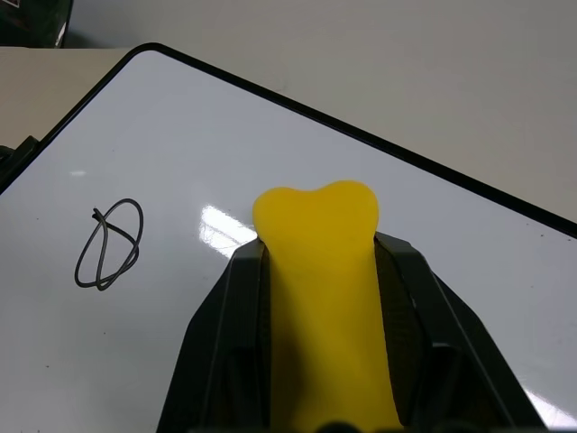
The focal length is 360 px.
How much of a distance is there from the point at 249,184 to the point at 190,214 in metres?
0.024

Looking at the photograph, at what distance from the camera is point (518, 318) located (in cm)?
9.9

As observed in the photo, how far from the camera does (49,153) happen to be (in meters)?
0.155

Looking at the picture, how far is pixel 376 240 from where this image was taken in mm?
95

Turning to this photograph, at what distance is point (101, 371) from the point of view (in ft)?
0.374

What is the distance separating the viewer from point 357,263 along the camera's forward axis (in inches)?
3.64

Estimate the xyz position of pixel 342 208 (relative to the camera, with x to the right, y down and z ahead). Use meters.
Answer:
(0.016, -0.002, 0.096)

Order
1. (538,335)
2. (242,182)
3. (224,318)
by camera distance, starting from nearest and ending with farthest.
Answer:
(224,318), (538,335), (242,182)

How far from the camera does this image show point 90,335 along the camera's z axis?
12.0 cm

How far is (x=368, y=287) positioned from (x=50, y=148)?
0.149 meters

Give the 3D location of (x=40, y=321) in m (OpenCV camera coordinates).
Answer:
(-0.086, 0.037, 0.125)

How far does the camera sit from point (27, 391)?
4.56 inches

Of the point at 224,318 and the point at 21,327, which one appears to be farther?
the point at 21,327

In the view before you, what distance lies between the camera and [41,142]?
0.159 m

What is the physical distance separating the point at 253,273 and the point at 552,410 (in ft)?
0.275

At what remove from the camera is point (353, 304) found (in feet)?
0.295

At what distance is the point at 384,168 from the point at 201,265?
0.071 metres

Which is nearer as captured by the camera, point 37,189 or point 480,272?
point 480,272

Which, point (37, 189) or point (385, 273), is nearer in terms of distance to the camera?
point (385, 273)

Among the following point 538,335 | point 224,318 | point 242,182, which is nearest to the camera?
point 224,318

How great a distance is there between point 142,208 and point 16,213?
2.27 inches

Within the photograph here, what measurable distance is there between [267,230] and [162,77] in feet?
0.345

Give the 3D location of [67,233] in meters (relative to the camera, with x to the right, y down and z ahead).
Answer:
(-0.084, 0.007, 0.138)
